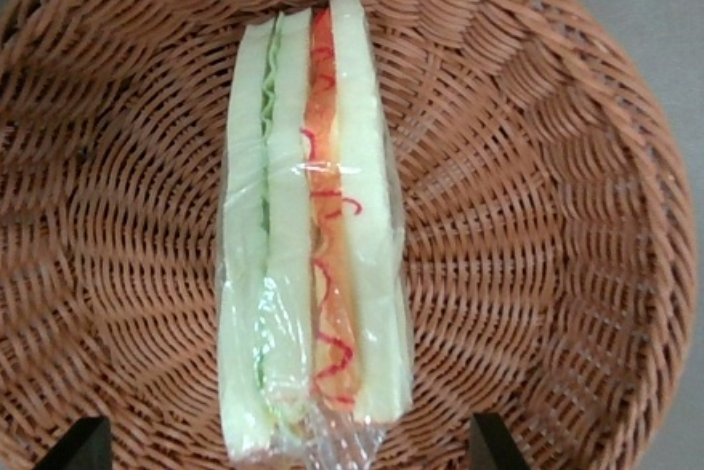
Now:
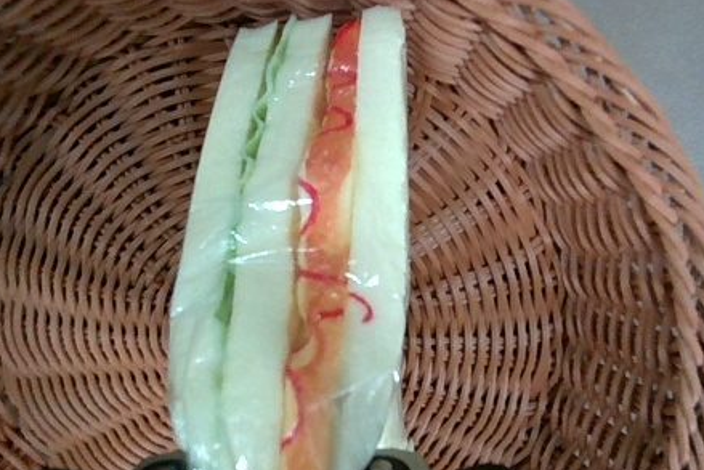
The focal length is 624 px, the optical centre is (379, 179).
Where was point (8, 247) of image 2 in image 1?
[95, 211]
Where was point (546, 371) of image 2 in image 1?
[551, 287]
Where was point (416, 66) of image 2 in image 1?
[426, 35]
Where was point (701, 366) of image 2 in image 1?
[673, 262]
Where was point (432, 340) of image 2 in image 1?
[454, 264]
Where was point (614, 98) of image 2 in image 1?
[589, 48]
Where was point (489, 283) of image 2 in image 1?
[499, 213]
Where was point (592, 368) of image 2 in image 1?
[589, 278]
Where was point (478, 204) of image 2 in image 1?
[486, 147]
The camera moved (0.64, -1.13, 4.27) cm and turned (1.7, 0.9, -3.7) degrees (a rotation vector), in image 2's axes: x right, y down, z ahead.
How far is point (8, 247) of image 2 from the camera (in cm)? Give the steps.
Match in image 1: (95, 211)
Lens distortion: small
Corrected for the turn = (95, 211) rotated by (-1.7, -0.9, 3.7) degrees = (81, 211)
Parallax in x = 81 - 8 = 73 px
Pixels from centre = 81 - 379 = -298 px
Depth = (focal length * move right - pixels from centre * move ahead) / parallax = (624 * 0.64 - (-298) * 4.27) / 73 = (399.36 - (-1272.46)) / 73 = 1671.82 / 73 = 22.9 cm
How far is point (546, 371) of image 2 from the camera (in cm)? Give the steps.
Match in image 1: (551, 287)
Lens distortion: small
Corrected for the turn = (551, 287) rotated by (-1.7, -0.9, 3.7) degrees = (534, 316)
Parallax in y = 316 - 371 = -55 px
Pixels from centre = 316 - 179 = 137 px
Depth = (focal length * move down - pixels from centre * move ahead) / parallax = (624 * (-1.13) - 137 * 4.27) / (-55) = (-705.12 - 584.99) / (-55) = -1290.11 / (-55) = 23.5 cm
